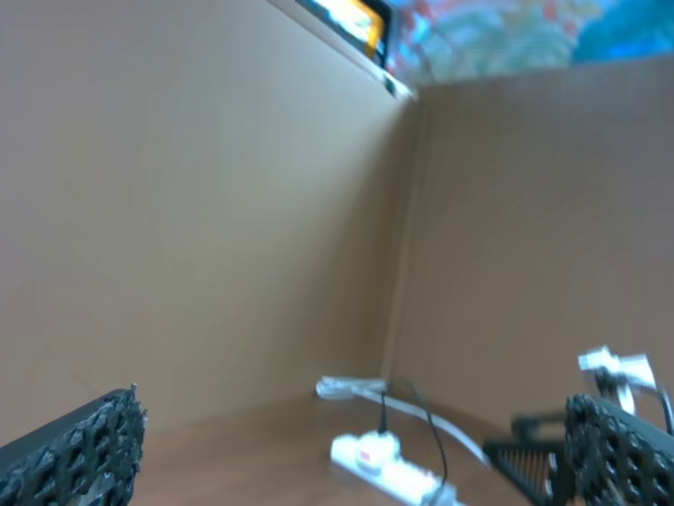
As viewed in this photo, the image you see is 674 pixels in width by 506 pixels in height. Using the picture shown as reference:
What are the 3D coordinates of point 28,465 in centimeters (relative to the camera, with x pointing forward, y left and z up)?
(6.6, 4.4, -3.0)

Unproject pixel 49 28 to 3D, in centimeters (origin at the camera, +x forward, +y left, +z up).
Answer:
(56.3, 34.4, 26.9)

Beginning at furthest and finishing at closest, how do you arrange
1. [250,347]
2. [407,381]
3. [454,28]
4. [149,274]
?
[454,28]
[407,381]
[250,347]
[149,274]

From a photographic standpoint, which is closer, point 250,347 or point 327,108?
point 250,347

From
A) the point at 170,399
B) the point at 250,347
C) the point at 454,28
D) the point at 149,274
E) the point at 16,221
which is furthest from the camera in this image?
the point at 454,28

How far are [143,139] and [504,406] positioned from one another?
2.811ft

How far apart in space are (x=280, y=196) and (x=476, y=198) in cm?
45.8

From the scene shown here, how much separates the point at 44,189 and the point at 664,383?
3.342ft

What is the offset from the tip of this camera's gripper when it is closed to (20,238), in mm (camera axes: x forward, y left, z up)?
(474, 387, 52)

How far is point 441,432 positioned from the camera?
891 millimetres

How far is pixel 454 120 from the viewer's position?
1.075 meters

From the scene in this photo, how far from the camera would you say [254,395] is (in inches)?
34.83

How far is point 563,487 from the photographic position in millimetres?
338

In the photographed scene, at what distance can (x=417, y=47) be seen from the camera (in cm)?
284.3

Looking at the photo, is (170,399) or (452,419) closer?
(170,399)

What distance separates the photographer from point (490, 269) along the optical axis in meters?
0.994

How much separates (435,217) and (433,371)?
0.369 metres

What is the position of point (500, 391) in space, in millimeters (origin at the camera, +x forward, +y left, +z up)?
(966, -355, -300)

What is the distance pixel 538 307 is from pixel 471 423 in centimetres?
28.7

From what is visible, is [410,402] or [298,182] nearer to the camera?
[298,182]

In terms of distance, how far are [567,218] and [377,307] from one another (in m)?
0.487

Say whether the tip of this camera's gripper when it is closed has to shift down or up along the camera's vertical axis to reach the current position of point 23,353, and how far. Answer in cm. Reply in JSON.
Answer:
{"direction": "down", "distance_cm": 9.2}

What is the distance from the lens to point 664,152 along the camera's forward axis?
802 mm

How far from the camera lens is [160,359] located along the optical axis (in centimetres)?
73.0

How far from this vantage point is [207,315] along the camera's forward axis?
779 mm

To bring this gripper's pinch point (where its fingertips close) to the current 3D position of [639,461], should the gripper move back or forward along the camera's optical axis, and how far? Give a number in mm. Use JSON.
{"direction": "back", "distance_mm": 23}

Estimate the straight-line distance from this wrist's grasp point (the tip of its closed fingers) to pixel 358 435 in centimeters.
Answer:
79.2
